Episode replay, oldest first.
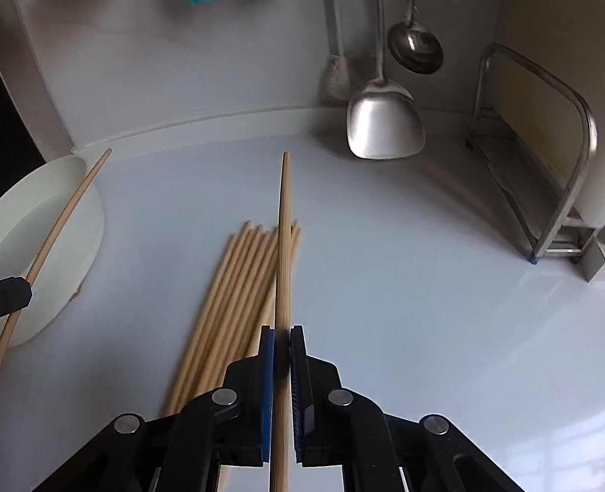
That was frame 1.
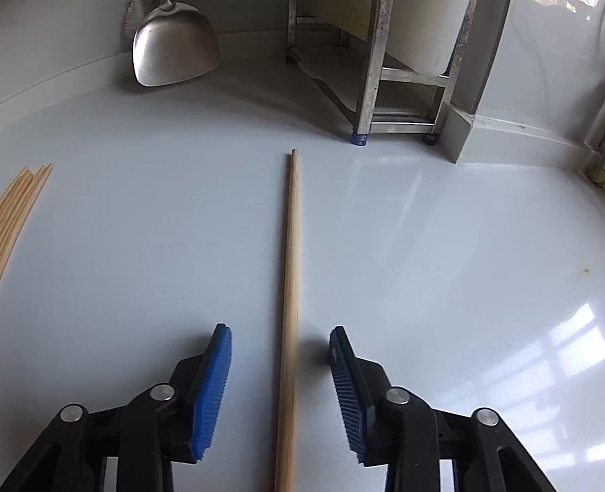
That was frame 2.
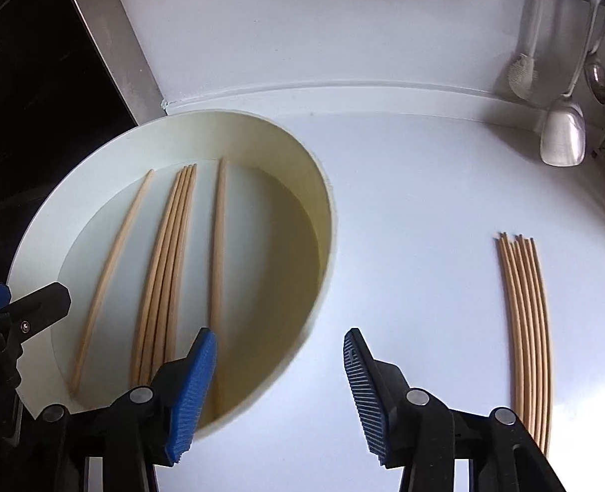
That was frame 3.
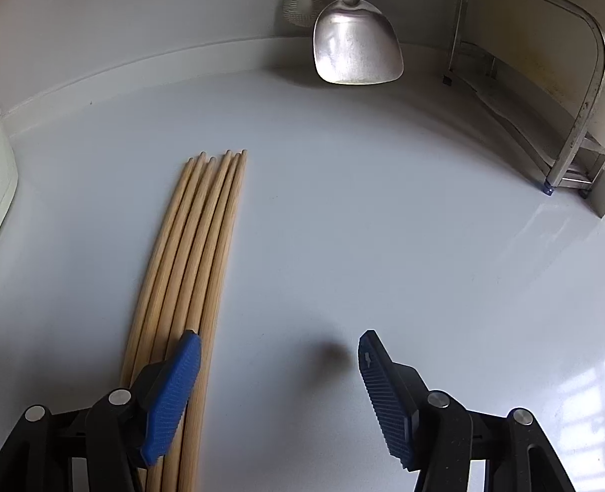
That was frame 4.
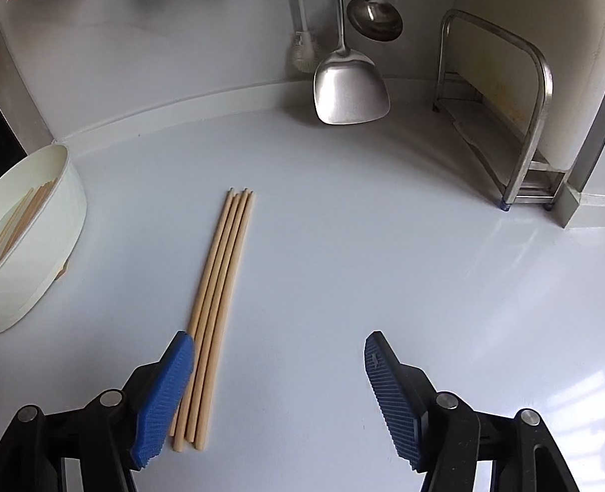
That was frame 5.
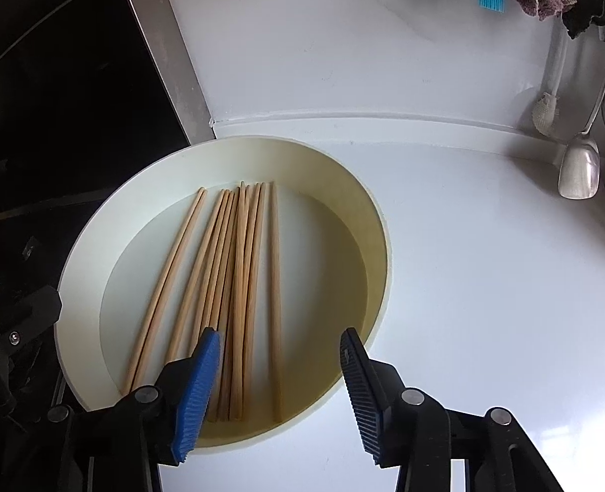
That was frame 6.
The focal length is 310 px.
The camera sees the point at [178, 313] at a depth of 0.248 meters.
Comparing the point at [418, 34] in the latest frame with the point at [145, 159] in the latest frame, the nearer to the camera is the point at [418, 34] in the latest frame.
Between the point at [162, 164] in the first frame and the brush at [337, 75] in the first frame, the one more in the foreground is the brush at [337, 75] in the first frame.
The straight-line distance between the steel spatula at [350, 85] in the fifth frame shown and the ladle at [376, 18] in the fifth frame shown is 0.094 meters.
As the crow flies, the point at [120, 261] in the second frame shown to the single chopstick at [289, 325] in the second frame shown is 0.096 meters.
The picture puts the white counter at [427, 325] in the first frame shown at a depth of 0.221 meters.
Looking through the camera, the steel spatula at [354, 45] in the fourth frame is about 0.249 meters away.
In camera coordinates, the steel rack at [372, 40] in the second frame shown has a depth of 0.161 meters.
